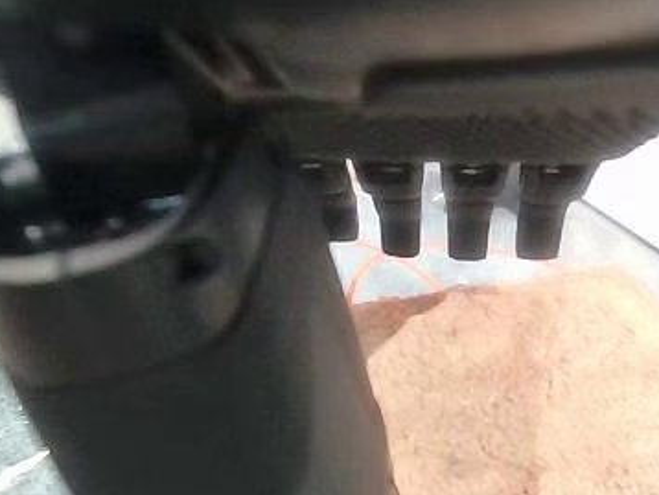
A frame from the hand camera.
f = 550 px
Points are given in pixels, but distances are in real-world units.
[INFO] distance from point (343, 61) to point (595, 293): 23.2 cm
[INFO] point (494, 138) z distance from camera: 7.2 cm
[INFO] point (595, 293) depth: 24.7 cm
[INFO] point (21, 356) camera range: 5.0 cm
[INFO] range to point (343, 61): 5.4 cm
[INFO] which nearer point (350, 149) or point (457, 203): point (350, 149)
